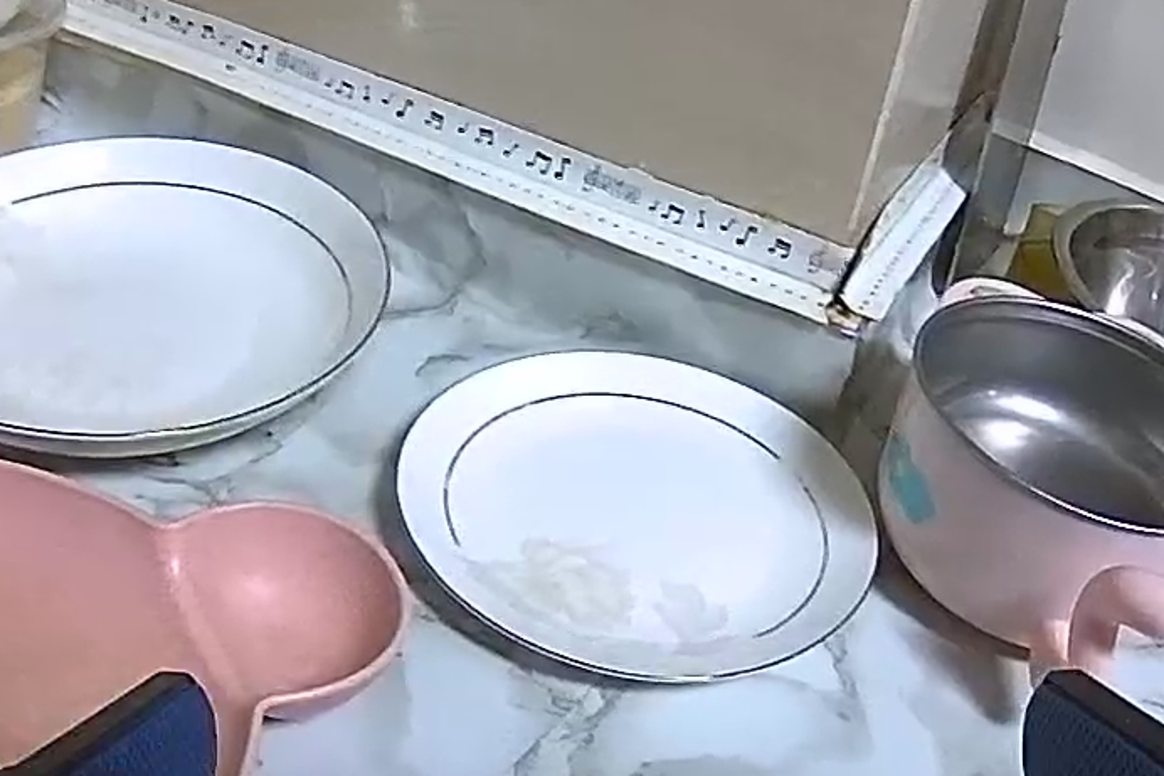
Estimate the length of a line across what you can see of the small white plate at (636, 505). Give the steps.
Real size ≈ 15.9 cm
Edge pixels: (393, 451), (868, 589)
Size in the image = √((868 - 393)² + (589 - 451)²) = 495 px
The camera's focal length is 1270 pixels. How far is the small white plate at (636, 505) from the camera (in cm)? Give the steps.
Distance = focal length · real size / size in the image = 1270 · 15.9 / 495 = 40.8 cm
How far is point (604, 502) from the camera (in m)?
0.419
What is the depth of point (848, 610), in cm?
38.4
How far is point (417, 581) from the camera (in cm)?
37.9
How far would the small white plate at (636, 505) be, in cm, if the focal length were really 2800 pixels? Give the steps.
Distance = focal length · real size / size in the image = 2800 · 15.9 / 495 = 89.9 cm
